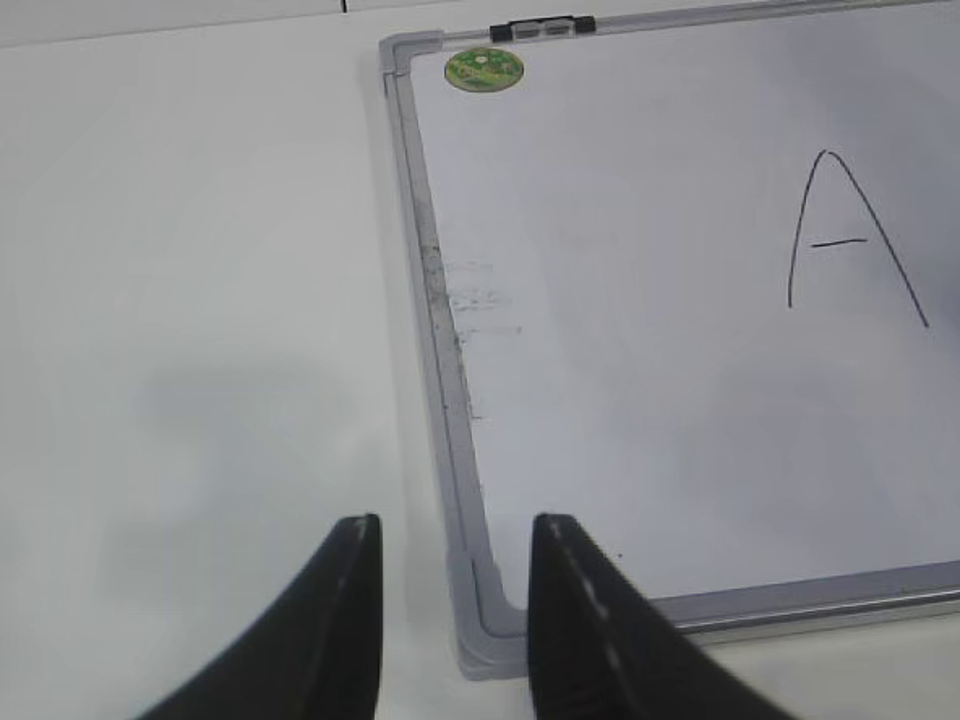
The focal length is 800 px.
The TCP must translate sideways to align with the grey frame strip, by one hundred eighty millimetres to the right.
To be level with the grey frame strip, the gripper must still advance one hundred fifty-six millimetres.
